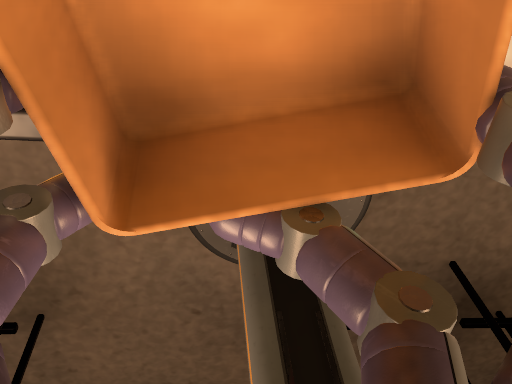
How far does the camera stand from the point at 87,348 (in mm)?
2030

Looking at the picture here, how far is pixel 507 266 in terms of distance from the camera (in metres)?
2.004

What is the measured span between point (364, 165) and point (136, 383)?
2357mm

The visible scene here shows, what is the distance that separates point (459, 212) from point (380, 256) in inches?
72.56

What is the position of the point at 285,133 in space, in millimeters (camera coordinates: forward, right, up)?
(165, 11, 22)

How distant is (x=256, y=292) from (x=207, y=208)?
99.4 cm

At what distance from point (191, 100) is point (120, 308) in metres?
1.900

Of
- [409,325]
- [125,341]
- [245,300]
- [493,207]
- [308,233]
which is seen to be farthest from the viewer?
[125,341]

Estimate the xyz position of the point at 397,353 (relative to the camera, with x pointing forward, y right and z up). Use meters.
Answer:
(0.101, 0.032, -0.036)

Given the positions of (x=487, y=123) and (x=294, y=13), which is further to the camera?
(x=294, y=13)

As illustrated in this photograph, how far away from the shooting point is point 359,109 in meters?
0.169

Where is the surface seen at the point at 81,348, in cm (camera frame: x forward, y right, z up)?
(202.5, -78.9, -70.7)

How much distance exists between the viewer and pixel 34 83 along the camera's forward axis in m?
0.108

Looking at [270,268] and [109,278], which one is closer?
[270,268]

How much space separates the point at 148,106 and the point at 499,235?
2.037m

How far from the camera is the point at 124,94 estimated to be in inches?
6.50

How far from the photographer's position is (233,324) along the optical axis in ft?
6.685

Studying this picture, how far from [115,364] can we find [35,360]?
352 mm

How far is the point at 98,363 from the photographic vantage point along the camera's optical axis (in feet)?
6.876

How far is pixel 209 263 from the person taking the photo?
5.957 feet

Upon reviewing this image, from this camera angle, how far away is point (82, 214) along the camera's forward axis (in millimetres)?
146

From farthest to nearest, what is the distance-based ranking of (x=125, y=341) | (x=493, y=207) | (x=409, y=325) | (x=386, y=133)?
(x=125, y=341) > (x=493, y=207) > (x=386, y=133) > (x=409, y=325)

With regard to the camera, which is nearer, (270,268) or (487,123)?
(487,123)
